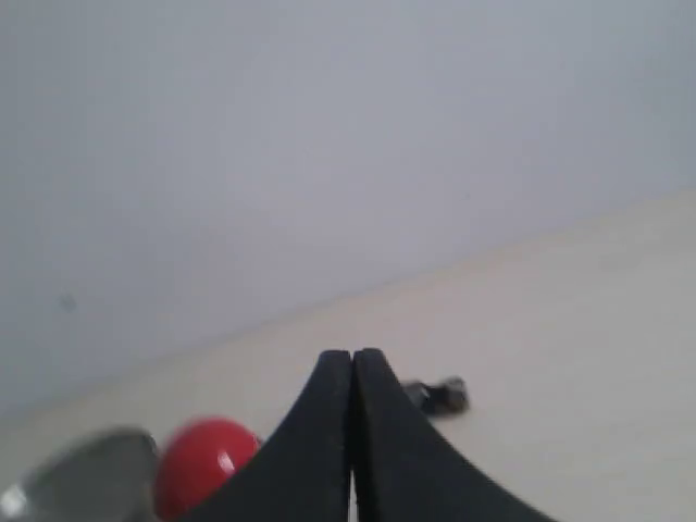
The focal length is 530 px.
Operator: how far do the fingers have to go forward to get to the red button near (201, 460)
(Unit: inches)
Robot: 9.3 in.
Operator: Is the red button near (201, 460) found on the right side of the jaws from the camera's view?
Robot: No.
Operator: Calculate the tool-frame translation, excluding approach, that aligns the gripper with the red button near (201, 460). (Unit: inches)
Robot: Left: 4.4 in, down: 9.3 in.
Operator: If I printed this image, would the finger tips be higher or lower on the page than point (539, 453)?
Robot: Higher.
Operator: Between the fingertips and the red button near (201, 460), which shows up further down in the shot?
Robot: The red button near (201, 460).
